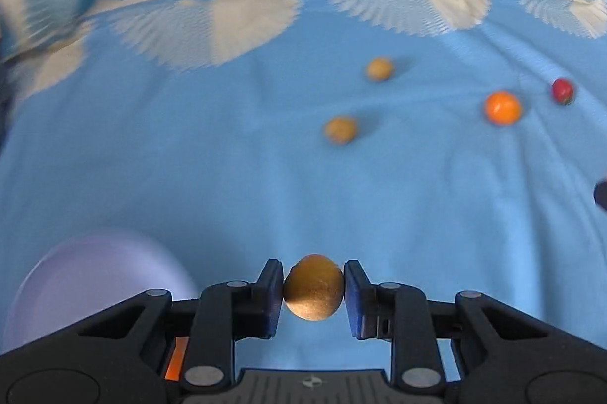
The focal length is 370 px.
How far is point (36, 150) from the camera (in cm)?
34.3
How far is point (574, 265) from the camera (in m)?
0.280
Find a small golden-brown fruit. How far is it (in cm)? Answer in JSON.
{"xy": [379, 70], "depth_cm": 37.9}
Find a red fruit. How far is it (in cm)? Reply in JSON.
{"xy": [561, 88], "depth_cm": 36.8}
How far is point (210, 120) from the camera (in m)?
0.366
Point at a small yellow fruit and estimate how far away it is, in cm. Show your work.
Location: (315, 281)
Edge pixels: (300, 317), (329, 259)
Apparent size = √((329 - 300)² + (317 - 259)²) = 65 px
True size ≈ 2.4 cm
Depth = focal length × true size / apparent size = 370 × 2.4 / 65 = 13.7 cm
